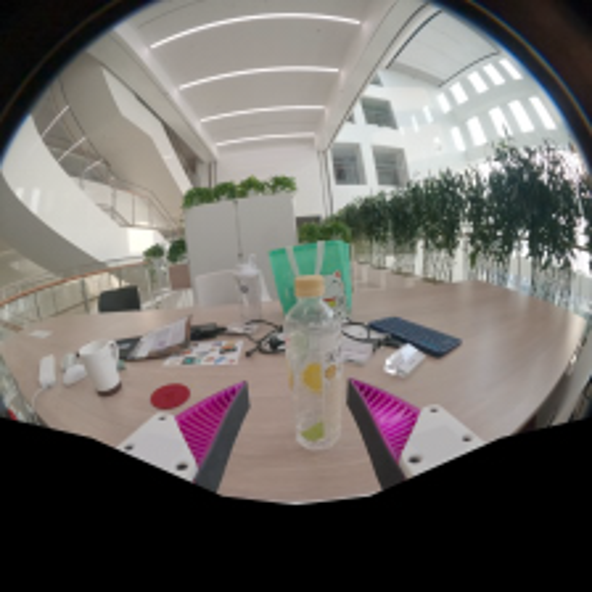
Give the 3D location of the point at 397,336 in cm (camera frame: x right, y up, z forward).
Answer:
(26.9, -11.1, 56.4)

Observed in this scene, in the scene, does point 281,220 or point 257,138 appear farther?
point 257,138

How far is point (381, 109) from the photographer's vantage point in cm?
463.8

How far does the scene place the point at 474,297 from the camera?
2.644 ft

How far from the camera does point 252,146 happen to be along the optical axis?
747.8 centimetres

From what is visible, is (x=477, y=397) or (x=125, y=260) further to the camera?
(x=125, y=260)

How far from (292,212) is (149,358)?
9.233 feet

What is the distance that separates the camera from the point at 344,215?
5.591 metres

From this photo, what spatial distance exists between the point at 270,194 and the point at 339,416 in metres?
3.159

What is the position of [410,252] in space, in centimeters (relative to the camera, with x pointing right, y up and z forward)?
(187.8, 69.5, 341.5)

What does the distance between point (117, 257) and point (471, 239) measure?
19.420 feet

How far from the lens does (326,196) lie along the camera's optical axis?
792.8cm

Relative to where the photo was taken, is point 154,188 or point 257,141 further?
point 257,141

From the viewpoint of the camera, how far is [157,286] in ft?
10.917

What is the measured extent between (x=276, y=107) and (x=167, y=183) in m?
4.077

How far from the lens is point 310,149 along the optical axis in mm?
7601

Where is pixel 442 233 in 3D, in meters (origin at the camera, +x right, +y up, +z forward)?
(1.908, 0.794, 2.495)

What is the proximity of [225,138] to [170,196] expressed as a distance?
323.8 centimetres

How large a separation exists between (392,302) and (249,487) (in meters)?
0.852

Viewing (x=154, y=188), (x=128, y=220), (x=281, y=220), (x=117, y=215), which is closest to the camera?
(x=281, y=220)

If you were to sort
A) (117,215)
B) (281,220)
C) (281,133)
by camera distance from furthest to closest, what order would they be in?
(281,133) > (117,215) > (281,220)

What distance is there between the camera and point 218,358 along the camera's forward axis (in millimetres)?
550

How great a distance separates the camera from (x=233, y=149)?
745.7cm
